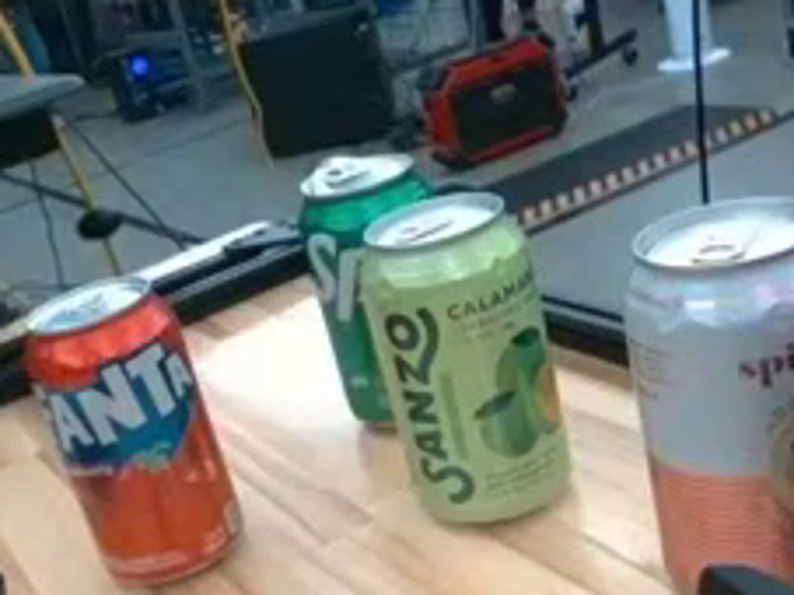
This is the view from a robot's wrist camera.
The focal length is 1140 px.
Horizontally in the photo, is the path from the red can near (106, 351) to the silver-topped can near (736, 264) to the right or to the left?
right

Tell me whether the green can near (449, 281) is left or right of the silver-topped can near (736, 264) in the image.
left

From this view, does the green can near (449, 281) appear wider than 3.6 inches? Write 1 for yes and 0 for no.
0

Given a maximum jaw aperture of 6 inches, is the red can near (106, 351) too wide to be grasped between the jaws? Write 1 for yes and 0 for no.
0

